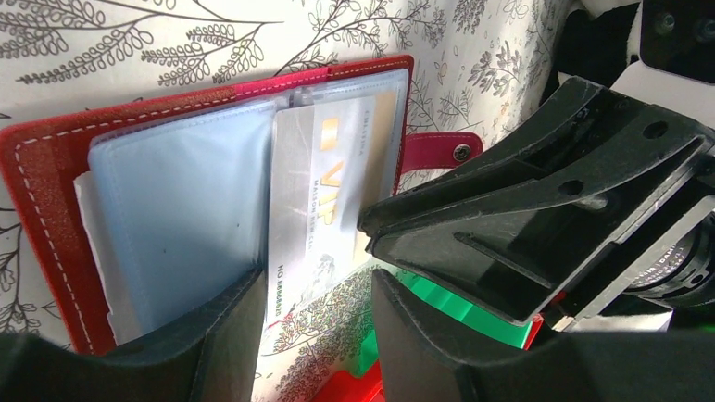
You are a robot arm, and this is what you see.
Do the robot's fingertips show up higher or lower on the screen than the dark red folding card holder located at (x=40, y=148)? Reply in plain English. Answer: The robot's fingertips are lower in the 2D image.
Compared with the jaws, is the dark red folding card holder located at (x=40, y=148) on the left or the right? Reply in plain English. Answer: Relative to the gripper, the dark red folding card holder located at (x=40, y=148) is on the left.
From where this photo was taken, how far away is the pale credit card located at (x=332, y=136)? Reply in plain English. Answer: The distance from the camera to the pale credit card located at (x=332, y=136) is 14.3 cm.
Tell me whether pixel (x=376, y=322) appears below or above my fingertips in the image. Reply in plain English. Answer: Pixel (x=376, y=322) appears below the fingertips in the image.
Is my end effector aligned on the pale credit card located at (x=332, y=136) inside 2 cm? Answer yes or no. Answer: No.
